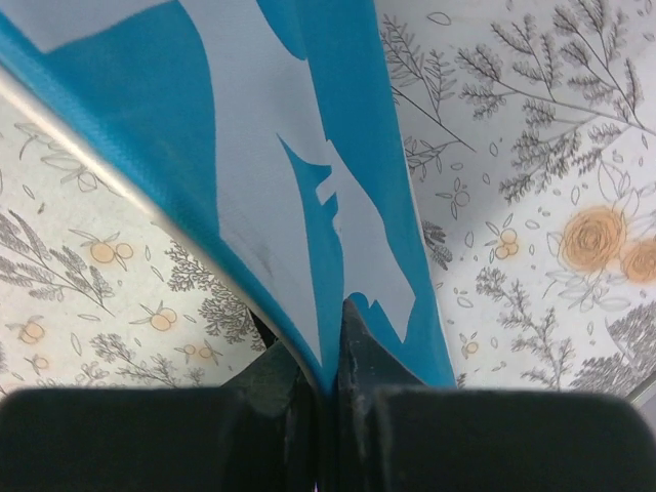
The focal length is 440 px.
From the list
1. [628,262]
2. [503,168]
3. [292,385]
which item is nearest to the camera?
[292,385]

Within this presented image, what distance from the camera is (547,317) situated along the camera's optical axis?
0.876 feet

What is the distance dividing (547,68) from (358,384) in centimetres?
20.7

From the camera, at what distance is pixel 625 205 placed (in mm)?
247

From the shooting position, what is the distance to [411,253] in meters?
0.23

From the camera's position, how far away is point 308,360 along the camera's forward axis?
0.301ft

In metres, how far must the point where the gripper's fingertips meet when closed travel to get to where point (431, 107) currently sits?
0.12

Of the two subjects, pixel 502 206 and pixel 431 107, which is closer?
pixel 431 107

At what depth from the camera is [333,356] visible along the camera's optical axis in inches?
3.82

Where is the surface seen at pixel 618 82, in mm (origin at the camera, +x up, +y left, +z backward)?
(83, -148, -223)

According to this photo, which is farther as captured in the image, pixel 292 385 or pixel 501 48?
pixel 501 48

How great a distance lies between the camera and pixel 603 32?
21.4 cm

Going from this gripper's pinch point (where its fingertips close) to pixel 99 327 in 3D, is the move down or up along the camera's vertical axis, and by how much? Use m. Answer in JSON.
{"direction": "down", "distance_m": 0.024}

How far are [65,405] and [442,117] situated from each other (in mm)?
216

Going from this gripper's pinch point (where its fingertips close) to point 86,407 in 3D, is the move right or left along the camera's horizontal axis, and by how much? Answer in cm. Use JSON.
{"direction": "left", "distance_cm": 1.8}

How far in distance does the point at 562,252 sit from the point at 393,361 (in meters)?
0.20

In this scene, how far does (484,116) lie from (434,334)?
120 millimetres

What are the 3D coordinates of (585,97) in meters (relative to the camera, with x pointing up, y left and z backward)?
(0.075, -0.131, -0.224)

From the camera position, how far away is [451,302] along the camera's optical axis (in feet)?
0.84

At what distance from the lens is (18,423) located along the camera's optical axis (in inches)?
1.28

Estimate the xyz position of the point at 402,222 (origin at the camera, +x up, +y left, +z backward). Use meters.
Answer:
(0.011, -0.037, -0.220)

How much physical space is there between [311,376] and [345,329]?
0.098ft

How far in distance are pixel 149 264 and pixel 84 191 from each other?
47mm

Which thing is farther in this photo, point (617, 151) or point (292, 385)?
point (617, 151)

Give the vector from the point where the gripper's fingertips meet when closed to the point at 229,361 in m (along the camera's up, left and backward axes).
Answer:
(-0.046, 0.057, -0.105)

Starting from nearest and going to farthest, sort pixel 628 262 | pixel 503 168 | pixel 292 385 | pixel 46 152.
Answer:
1. pixel 292 385
2. pixel 46 152
3. pixel 503 168
4. pixel 628 262

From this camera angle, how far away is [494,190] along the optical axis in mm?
236
